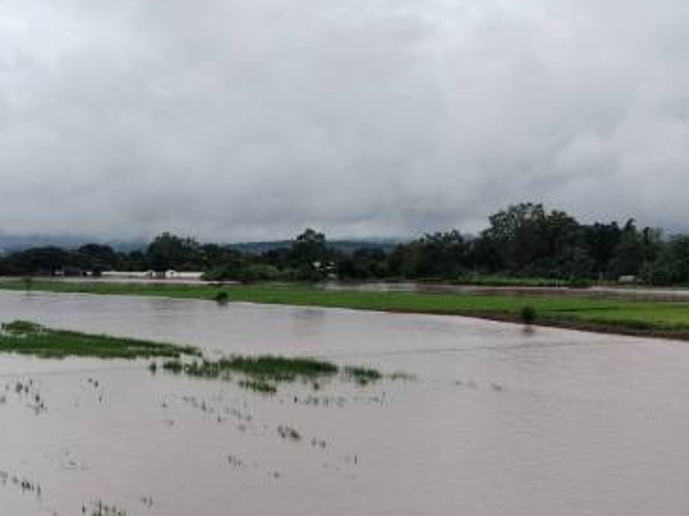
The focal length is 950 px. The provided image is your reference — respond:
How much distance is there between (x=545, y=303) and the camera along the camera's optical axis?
77.7 m

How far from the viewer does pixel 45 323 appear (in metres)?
57.8

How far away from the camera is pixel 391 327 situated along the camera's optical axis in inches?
2253

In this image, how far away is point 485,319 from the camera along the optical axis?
65011 millimetres

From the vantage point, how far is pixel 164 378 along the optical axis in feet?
103

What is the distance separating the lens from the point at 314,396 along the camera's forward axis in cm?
2766

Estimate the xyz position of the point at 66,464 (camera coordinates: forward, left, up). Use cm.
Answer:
(1805, 537, -400)

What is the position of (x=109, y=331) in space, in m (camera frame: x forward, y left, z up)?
(51.98, 12.98, -4.07)

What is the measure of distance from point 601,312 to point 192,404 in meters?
45.6

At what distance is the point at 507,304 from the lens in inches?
2972

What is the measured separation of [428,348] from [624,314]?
23.8 meters

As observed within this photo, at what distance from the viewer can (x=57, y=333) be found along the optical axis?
161 ft

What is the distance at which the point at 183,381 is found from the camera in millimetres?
30534

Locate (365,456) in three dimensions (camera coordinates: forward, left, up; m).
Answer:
(19.23, -0.41, -4.04)
